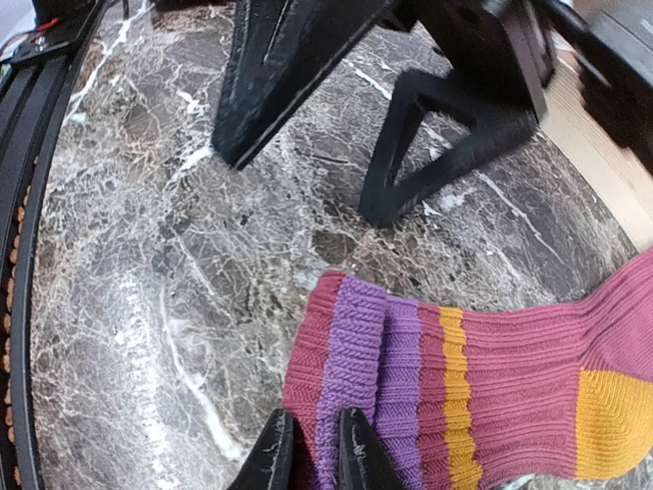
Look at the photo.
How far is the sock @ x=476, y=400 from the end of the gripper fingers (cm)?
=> 5.5
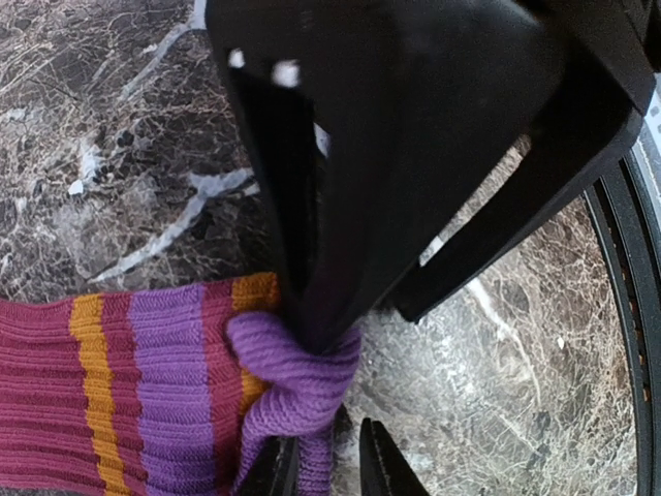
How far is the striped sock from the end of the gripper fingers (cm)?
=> 5.9
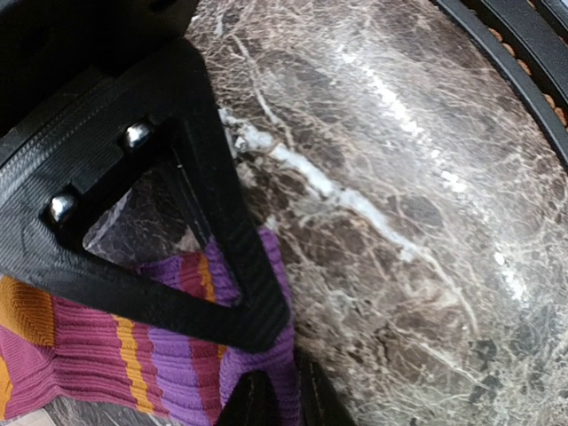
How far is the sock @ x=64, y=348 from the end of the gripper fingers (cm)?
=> 10.4
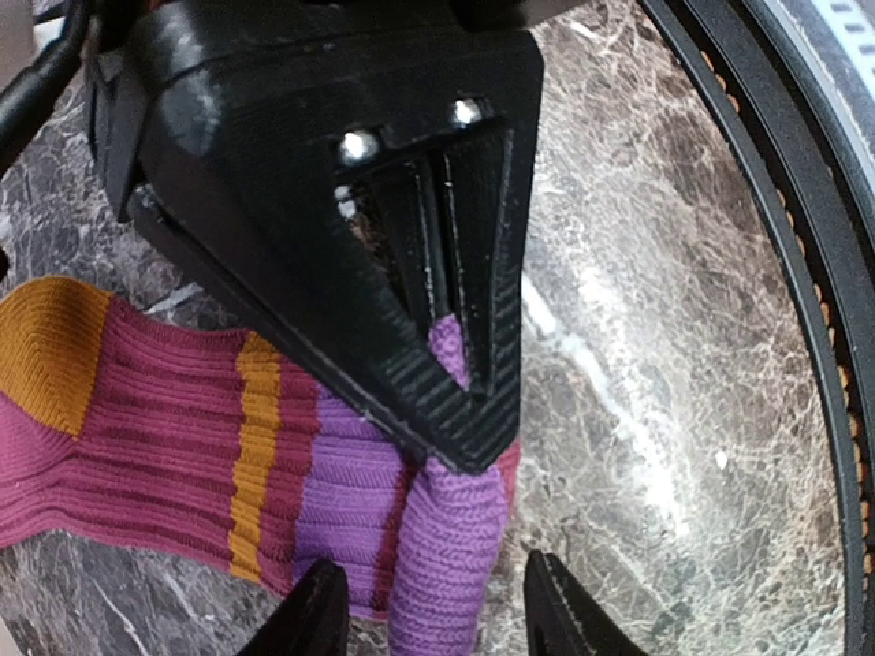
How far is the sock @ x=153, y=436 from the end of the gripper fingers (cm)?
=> 8.1
